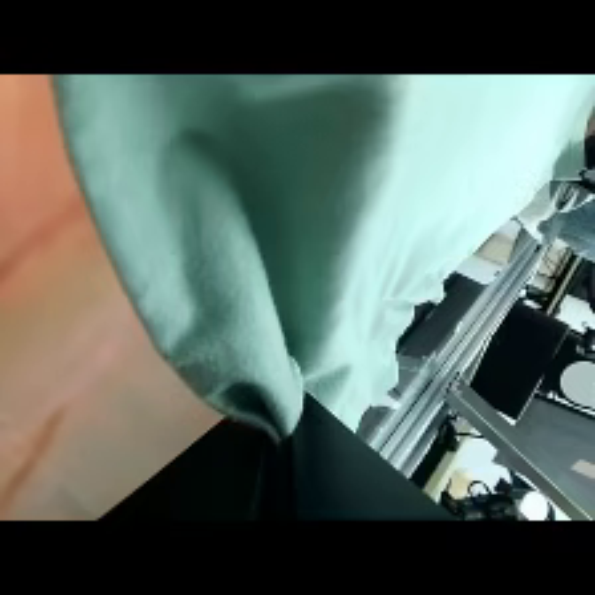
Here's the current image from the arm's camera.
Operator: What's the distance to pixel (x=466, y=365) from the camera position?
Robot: The camera is 687 millimeters from pixel (x=466, y=365).
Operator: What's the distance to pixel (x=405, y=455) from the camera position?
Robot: The camera is 594 millimeters from pixel (x=405, y=455).
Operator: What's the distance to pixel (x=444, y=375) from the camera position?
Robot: The camera is 666 millimeters from pixel (x=444, y=375).
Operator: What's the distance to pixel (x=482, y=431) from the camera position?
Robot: The camera is 639 millimeters from pixel (x=482, y=431).
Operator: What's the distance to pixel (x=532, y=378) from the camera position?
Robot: The camera is 769 millimeters from pixel (x=532, y=378).
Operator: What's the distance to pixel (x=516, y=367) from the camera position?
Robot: The camera is 777 millimeters from pixel (x=516, y=367).
